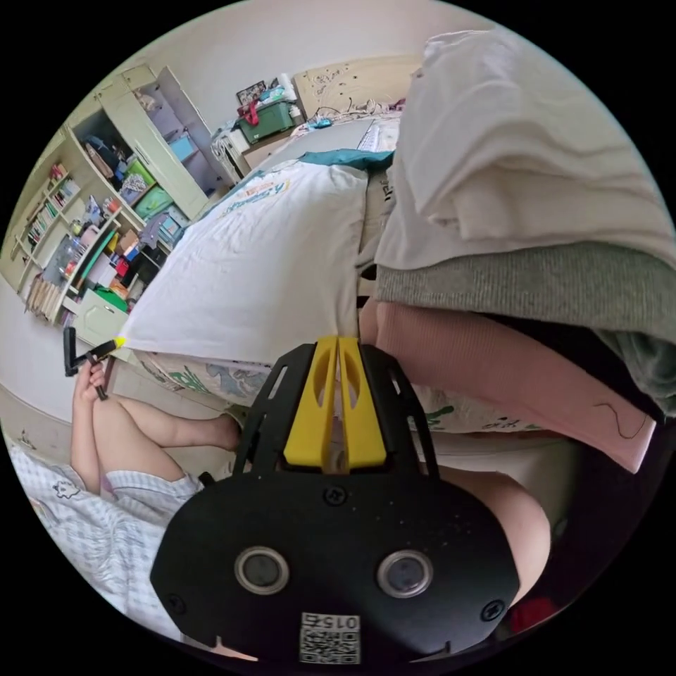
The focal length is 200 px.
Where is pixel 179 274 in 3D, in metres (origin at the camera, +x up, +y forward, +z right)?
(0.178, 0.404, -0.423)

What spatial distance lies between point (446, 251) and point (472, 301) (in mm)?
32

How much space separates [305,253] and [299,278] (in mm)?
50

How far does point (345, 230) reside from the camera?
0.28 meters

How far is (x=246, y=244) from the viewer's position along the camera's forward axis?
0.35 metres

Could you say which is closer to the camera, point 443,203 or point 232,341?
point 443,203

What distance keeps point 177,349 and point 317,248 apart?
0.31 meters

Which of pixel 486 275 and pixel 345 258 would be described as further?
pixel 345 258

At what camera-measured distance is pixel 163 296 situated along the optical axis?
1.272ft

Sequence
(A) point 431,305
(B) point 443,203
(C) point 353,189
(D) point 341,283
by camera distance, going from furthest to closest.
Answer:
1. (C) point 353,189
2. (D) point 341,283
3. (A) point 431,305
4. (B) point 443,203

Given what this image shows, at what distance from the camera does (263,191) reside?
0.48 metres

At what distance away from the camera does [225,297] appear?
0.968ft

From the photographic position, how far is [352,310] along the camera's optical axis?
8.73 inches

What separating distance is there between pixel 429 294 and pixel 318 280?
167 millimetres

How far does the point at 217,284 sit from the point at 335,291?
9.47 inches

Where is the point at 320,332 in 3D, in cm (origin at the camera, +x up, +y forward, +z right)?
(1.0, 22.1, -2.1)

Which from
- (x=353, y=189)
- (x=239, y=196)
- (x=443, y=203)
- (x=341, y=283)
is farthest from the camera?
(x=239, y=196)

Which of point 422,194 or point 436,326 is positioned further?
point 436,326

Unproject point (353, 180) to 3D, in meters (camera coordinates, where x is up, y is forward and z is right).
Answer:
(0.370, 0.367, 0.031)

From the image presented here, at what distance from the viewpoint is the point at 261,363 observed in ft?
0.78

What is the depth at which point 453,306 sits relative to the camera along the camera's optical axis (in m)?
0.10

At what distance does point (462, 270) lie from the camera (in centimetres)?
9.5

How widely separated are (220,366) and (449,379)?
338 millimetres
